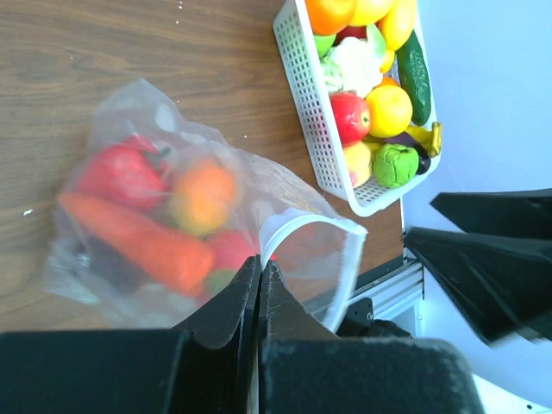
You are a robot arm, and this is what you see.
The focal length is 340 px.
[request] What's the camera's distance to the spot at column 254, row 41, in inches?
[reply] 19.0in.
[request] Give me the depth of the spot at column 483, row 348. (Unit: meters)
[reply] 0.707m.
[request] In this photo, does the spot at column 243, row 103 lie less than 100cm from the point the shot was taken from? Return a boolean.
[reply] True
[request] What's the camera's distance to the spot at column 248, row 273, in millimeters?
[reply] 120mm.
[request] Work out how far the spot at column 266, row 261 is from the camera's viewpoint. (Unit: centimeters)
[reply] 13.4cm.
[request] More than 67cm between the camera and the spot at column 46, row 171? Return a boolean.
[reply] False
